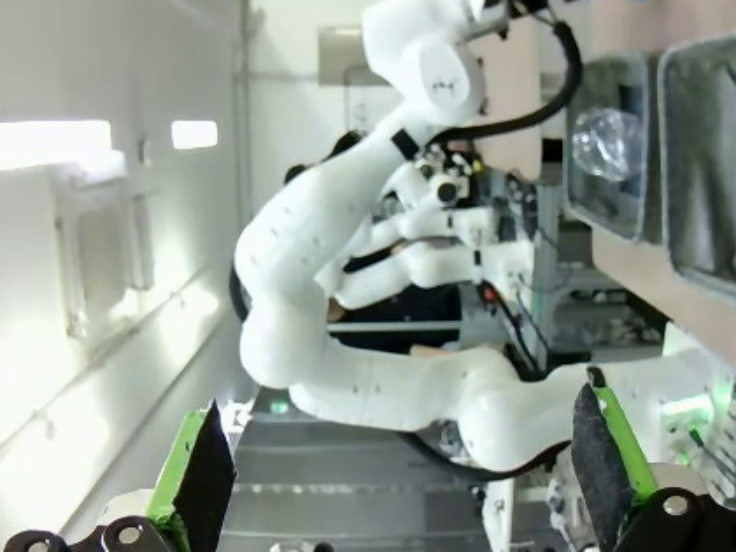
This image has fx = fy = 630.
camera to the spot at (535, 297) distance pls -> 6.3ft.
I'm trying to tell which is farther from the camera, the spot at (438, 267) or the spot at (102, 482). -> The spot at (102, 482).
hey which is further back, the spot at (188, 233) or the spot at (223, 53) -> The spot at (223, 53).
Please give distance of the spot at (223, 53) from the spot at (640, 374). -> 16.7ft.
